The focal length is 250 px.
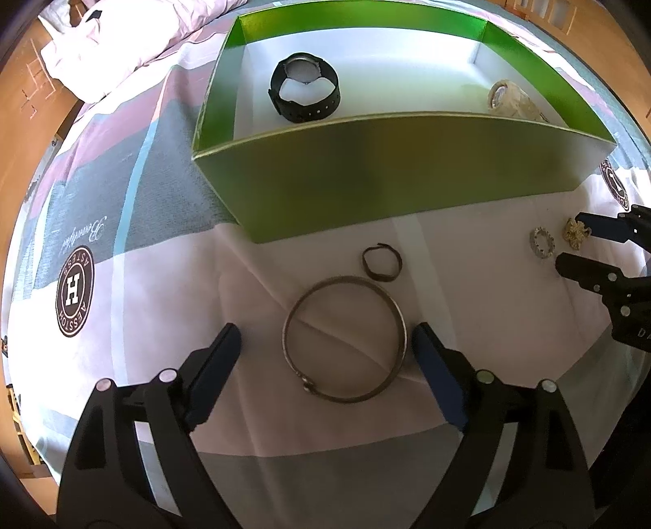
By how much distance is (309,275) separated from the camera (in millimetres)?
126

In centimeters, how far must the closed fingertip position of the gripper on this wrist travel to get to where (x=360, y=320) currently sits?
2.3

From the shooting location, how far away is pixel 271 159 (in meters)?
0.076

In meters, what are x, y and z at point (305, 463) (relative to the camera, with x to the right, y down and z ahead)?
(-0.010, 0.102, 0.093)

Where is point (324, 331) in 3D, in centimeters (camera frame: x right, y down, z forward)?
(-0.1, 3.4, 11.6)

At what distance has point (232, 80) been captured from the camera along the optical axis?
11.8cm

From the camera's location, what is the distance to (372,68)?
0.617 ft

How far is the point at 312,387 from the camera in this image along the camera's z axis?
107mm

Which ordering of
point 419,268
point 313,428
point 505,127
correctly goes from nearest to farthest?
point 505,127 < point 313,428 < point 419,268

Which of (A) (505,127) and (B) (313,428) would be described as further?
(B) (313,428)

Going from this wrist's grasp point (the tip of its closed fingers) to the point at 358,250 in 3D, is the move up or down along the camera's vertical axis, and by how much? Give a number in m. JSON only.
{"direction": "up", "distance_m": 0.039}

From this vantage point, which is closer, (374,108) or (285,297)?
(285,297)

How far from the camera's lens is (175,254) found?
5.30 inches

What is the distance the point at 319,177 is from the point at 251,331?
80mm

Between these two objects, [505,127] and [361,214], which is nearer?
[505,127]

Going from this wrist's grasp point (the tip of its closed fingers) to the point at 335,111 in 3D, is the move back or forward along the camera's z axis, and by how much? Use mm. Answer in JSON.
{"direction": "forward", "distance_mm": 34}

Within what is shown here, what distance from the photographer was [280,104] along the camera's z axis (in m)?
0.150

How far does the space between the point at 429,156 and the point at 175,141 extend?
194 mm

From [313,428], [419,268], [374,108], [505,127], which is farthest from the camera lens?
[374,108]

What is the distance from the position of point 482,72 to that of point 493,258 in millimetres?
251

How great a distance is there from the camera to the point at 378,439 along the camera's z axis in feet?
0.315

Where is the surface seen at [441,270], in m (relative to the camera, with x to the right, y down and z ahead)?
(0.061, 0.006, 0.122)

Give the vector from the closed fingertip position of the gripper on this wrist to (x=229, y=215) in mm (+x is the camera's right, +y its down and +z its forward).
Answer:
(-57, -60, 9)

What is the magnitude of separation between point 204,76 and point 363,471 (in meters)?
0.383

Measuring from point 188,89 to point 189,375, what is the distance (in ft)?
0.943

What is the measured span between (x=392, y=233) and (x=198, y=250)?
0.111 meters

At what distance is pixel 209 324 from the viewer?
120 mm
